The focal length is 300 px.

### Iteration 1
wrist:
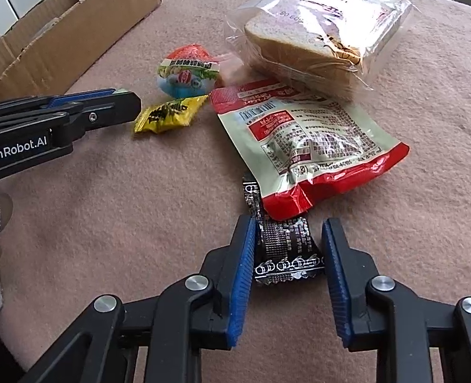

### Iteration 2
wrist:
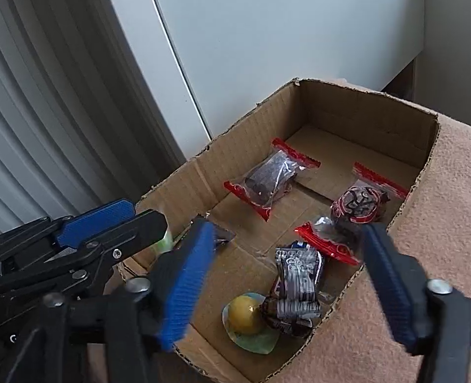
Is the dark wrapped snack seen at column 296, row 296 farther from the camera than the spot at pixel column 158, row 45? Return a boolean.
false
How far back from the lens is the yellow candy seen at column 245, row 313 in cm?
around 19.7 centimetres
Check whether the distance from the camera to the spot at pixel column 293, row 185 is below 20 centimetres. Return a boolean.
false
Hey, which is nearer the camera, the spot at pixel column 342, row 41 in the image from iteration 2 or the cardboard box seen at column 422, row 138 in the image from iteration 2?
the cardboard box seen at column 422, row 138 in the image from iteration 2
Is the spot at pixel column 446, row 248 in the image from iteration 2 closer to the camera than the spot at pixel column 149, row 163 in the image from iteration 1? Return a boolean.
false
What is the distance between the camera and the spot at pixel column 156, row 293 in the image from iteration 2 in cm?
around 8.1 centimetres
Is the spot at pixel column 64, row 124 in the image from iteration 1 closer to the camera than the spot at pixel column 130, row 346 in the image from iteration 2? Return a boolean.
false
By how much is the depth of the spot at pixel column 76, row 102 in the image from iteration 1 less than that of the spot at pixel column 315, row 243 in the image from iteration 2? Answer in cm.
7.2 centimetres
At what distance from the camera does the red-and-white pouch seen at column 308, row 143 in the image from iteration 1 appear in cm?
around 13.2 centimetres
